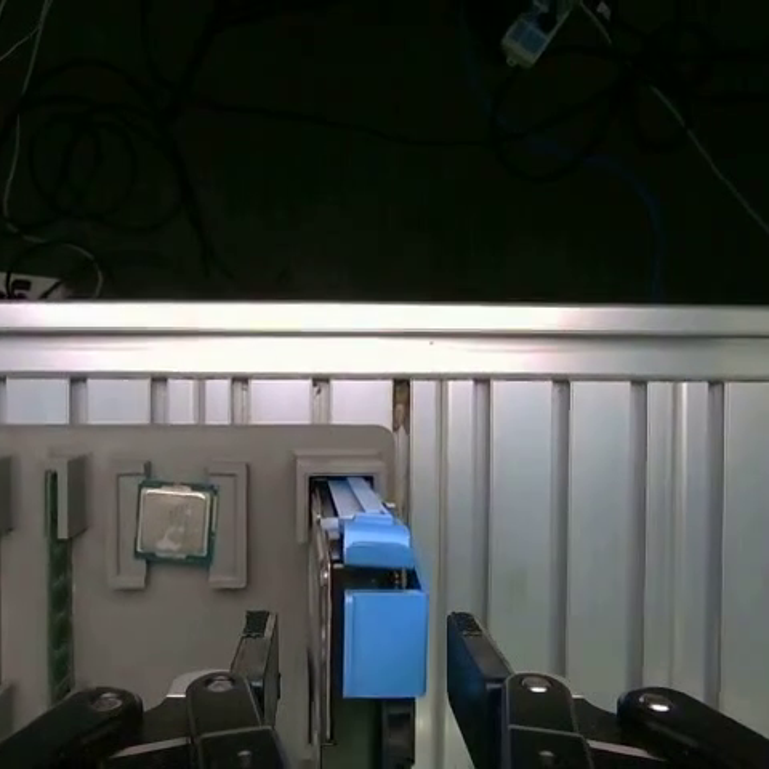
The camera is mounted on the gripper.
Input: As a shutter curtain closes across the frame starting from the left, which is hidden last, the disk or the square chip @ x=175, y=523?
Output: The disk.
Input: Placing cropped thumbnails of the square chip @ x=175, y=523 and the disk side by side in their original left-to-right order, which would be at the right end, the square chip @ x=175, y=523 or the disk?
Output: The disk.
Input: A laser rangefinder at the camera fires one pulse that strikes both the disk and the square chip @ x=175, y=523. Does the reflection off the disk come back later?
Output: No.
